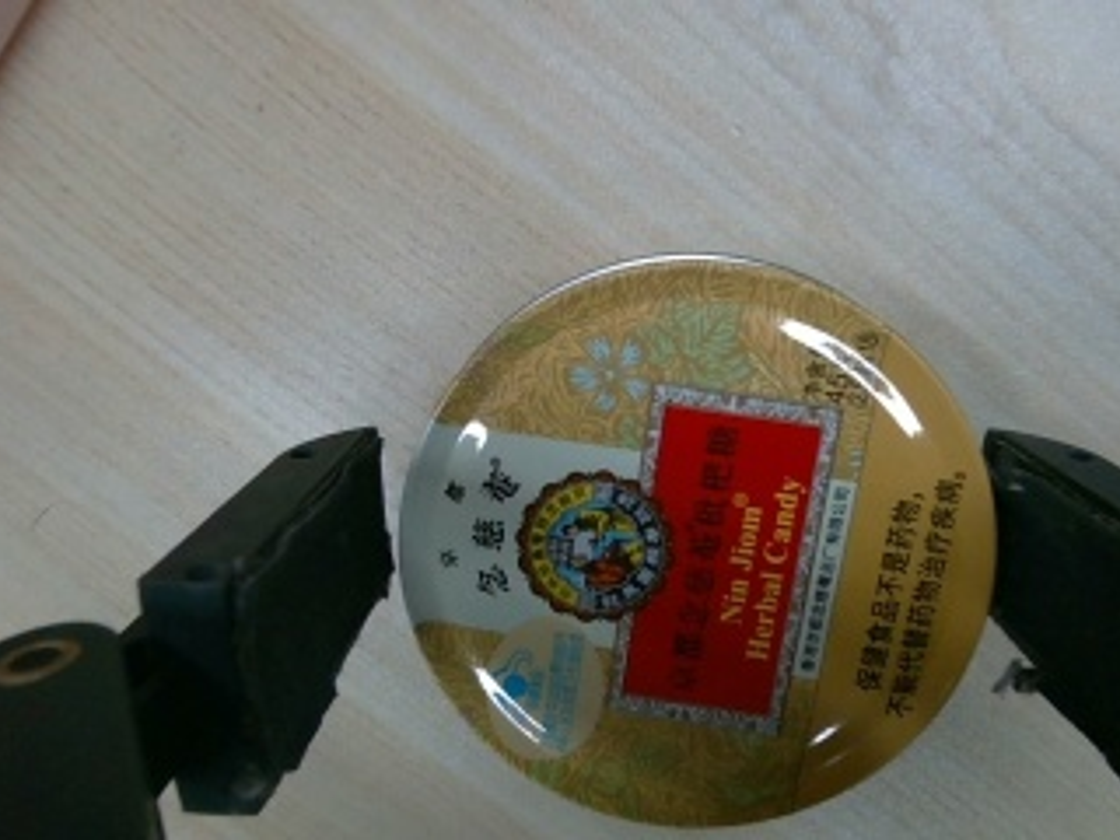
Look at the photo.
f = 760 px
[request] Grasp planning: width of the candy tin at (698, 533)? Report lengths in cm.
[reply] ~6cm.
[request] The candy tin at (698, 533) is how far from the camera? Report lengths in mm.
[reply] ~88mm.
